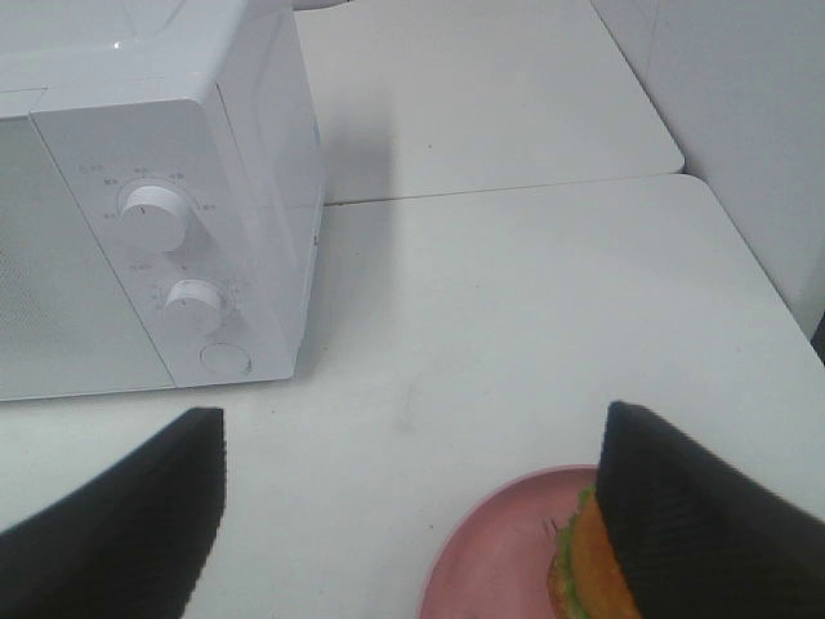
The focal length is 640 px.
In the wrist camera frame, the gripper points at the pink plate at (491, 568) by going down.
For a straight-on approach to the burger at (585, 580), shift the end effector 8.7 cm to the right and 17.5 cm down.
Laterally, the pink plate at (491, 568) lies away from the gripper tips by 5.2 cm to the right.
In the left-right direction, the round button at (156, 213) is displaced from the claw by 14.0 cm to the left.
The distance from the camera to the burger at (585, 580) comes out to 31.5 cm.
